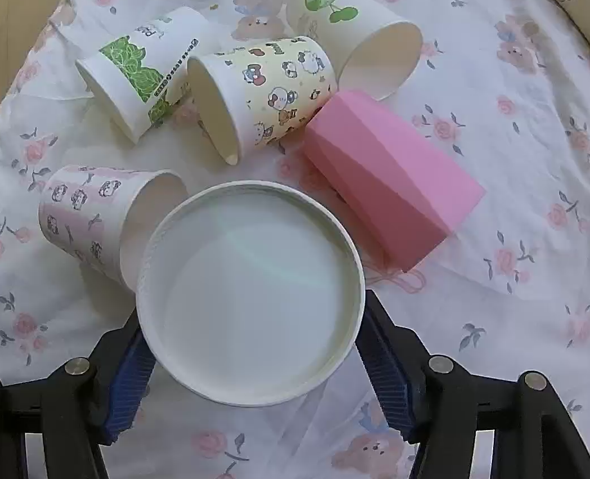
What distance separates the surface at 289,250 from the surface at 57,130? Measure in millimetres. 234 mm.
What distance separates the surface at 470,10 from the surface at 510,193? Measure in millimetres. 187 mm.
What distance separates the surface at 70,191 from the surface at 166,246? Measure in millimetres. 113 mm.
